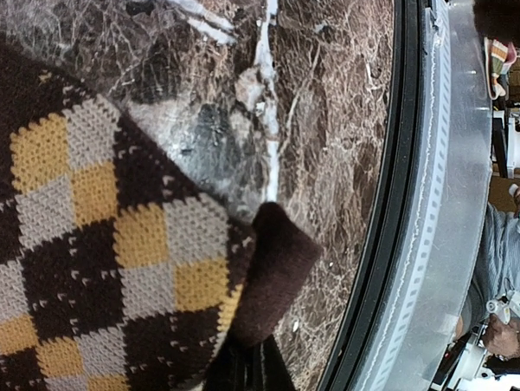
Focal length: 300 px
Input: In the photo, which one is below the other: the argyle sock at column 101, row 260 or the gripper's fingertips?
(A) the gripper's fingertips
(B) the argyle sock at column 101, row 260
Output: A
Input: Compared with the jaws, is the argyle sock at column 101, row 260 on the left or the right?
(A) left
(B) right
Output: A
